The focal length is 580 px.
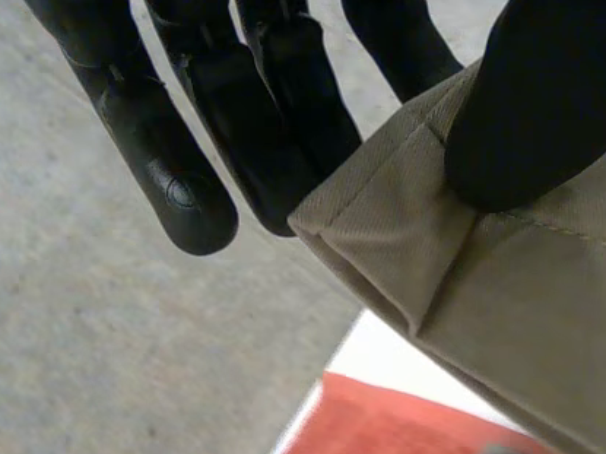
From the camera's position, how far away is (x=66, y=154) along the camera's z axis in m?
0.514

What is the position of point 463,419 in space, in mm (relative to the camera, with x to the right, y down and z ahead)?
(81, 98, 282)

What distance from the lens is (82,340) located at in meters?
0.496

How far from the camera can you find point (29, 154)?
50.6 cm

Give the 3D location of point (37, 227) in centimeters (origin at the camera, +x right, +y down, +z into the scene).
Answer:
(-22.3, 0.0, 49.9)

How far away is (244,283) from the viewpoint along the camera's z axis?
0.540 m

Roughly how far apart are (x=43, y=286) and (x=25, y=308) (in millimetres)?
22

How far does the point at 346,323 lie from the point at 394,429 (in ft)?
0.769

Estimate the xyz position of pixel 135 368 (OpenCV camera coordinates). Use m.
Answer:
(-0.144, 0.123, 0.504)

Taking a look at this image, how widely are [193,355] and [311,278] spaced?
0.131 meters

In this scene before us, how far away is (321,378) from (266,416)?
0.222 feet

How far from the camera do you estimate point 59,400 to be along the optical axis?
0.485m

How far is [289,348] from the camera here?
543 millimetres

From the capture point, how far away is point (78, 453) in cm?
48.4

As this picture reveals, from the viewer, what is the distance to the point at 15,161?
502 millimetres

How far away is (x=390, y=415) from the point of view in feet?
1.134

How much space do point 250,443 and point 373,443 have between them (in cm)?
21.2

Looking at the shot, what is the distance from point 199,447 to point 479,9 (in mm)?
555
